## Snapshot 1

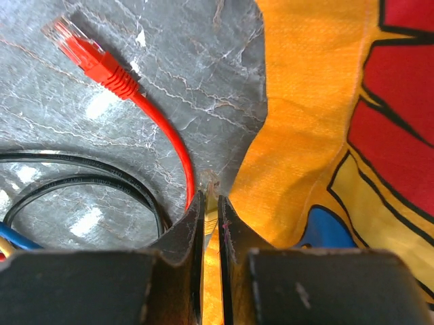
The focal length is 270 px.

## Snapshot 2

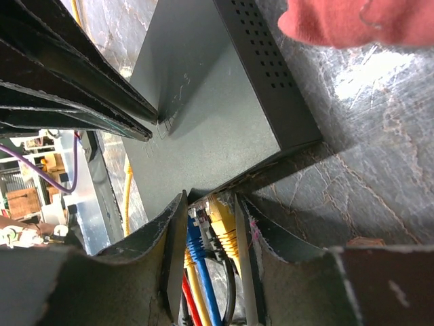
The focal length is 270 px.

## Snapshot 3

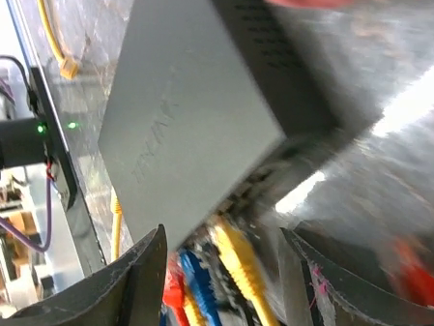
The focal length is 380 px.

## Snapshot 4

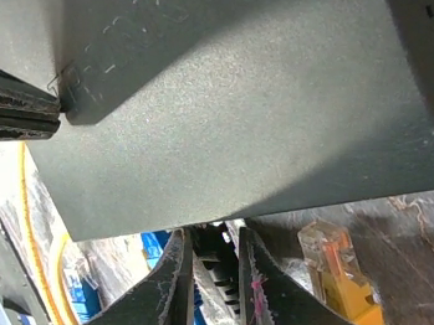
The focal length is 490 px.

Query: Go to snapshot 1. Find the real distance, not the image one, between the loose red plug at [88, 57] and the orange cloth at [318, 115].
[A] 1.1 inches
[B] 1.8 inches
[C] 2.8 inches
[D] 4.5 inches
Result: D
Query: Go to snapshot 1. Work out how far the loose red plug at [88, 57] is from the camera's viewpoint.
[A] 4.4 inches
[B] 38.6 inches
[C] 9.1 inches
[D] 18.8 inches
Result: A
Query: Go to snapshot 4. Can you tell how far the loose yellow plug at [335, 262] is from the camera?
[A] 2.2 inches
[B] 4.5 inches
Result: B
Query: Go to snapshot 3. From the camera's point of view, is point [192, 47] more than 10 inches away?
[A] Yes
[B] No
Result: B
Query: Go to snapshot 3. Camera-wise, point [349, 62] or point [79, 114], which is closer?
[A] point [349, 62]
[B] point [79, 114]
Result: A
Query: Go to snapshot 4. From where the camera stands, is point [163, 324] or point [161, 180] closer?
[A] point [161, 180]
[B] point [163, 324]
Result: B
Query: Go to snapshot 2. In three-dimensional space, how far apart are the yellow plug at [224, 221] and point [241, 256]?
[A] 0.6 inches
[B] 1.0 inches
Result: B
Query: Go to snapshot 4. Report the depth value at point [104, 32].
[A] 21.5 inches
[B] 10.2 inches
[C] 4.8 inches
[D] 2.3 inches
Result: C
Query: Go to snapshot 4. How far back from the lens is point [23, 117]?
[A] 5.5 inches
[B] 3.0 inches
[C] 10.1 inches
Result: A
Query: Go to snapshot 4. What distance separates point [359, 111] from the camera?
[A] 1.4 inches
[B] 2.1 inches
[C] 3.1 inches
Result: C
